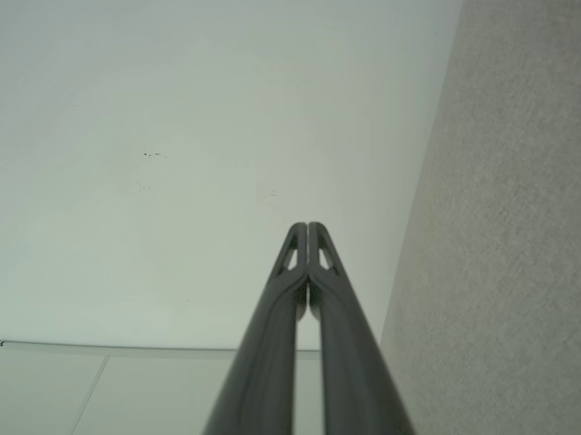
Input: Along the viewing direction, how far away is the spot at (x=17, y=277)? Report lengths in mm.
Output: Estimated at 656 millimeters.
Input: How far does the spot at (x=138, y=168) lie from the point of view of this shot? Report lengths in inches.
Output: I'd say 20.0 inches.
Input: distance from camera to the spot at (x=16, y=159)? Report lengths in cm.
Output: Somewhere near 50.9 centimeters.
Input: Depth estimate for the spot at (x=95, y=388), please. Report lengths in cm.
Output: 70.3 centimeters, roughly.
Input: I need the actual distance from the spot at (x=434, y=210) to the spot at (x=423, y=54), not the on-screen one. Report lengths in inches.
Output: Around 9.5 inches.
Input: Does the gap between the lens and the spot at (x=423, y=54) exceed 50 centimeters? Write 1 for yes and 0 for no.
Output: 0
